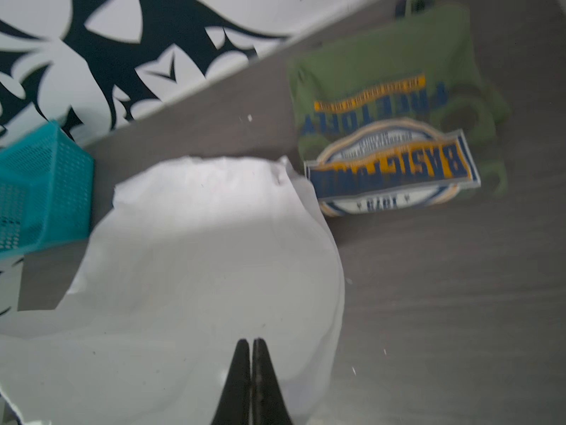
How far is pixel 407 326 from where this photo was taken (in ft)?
0.954

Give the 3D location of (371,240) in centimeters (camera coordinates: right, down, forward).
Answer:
(11.2, 3.4, 32.0)

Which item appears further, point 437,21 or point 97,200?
point 97,200

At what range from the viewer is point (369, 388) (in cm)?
29.0

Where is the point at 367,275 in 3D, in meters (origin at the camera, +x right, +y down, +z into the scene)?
(0.104, 0.075, 0.314)

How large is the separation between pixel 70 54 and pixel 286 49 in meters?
0.402

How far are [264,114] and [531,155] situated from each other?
34.1 cm

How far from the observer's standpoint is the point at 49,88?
455 mm

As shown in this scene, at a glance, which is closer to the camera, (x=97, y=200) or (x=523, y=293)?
(x=523, y=293)

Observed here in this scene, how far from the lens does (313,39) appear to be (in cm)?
41.4

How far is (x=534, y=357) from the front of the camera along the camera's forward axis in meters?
0.254

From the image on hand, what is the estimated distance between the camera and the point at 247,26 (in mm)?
424

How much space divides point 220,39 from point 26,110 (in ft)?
1.580

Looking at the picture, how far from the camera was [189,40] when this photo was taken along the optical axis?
42.8cm

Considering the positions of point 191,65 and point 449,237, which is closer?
point 449,237

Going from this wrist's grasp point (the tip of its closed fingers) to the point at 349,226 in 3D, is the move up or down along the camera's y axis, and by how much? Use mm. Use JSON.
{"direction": "up", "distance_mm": 34}

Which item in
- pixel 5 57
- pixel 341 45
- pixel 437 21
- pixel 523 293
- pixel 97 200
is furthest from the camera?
pixel 97 200

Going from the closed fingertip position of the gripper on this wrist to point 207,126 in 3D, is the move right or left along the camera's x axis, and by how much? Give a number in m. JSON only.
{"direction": "left", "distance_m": 0.142}

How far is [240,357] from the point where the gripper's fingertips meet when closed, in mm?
16

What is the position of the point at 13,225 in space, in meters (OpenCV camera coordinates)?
(-0.731, 0.032, 0.568)

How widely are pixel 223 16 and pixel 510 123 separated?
433 mm

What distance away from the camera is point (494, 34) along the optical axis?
0.316 m

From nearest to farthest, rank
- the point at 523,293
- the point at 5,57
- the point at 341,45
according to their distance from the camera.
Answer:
the point at 523,293
the point at 341,45
the point at 5,57

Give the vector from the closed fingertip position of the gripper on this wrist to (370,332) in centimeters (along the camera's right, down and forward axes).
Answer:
(11.4, 8.5, 20.6)

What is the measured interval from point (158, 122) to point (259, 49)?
265 millimetres

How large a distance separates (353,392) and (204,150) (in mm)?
423

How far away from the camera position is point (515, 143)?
0.289m
